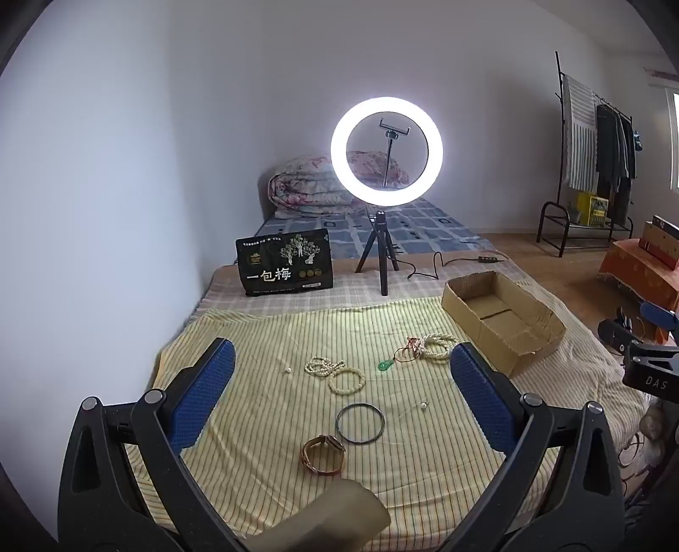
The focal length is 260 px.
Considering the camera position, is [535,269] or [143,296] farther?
[535,269]

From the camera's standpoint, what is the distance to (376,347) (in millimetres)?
474

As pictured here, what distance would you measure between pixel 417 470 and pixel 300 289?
49.8cm

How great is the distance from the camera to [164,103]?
1.306 ft

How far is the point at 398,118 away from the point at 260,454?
682mm

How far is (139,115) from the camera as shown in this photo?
326 millimetres

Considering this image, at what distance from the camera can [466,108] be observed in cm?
148.8

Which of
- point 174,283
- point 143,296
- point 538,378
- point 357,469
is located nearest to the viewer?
point 357,469

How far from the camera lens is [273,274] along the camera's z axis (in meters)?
0.639

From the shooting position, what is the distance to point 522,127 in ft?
4.940

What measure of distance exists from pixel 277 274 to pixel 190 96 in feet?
1.851

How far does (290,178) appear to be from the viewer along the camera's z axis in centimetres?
124.7

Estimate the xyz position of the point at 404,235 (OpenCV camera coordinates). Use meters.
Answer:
(0.270, -0.170, 1.065)

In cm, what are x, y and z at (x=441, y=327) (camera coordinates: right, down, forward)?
(21.0, 10.7, 50.3)

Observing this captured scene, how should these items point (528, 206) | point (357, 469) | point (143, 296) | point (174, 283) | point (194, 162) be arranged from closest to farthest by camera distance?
point (357, 469)
point (143, 296)
point (174, 283)
point (194, 162)
point (528, 206)

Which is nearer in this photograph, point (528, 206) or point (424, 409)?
point (424, 409)

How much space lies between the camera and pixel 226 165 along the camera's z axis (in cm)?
82.7

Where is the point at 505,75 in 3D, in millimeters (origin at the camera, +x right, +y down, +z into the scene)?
(1338, -1587, 1301)

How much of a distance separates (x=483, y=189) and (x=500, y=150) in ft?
1.218

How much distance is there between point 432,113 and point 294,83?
99.0 centimetres

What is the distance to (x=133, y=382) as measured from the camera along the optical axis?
1.077ft

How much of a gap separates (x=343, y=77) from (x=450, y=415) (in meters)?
1.891

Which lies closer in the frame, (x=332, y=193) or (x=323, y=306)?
(x=323, y=306)
